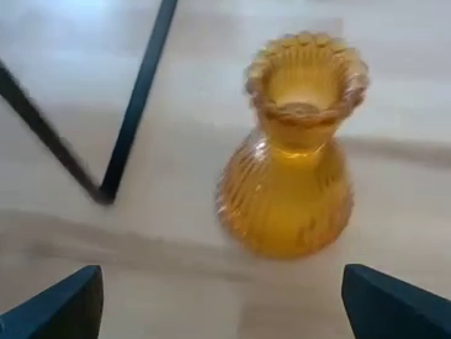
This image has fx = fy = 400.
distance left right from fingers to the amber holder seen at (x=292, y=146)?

0.024 m to the right

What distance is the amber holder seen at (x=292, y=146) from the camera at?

roughly 0.143 m

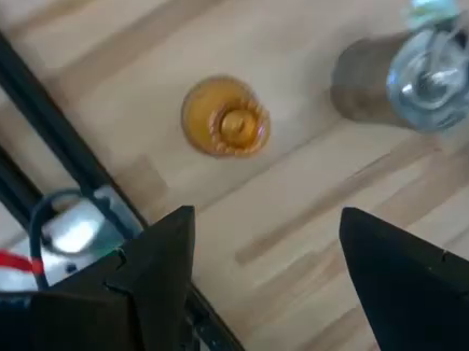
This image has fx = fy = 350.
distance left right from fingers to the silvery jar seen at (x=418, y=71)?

0.104 m to the right

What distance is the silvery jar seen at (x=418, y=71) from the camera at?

roughly 0.220 m

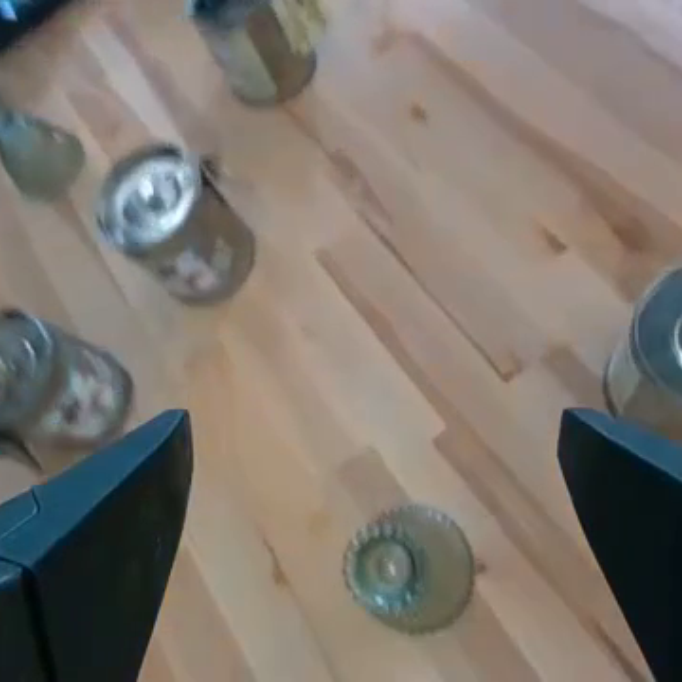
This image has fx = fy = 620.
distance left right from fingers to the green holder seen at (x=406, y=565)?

0.022 m to the right

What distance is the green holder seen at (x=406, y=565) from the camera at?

roughly 0.275 m

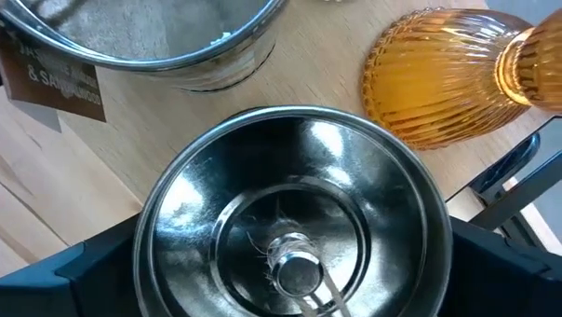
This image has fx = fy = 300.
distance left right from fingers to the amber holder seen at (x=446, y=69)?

0.059 m to the right

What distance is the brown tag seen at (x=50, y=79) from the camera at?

roughly 0.079 m

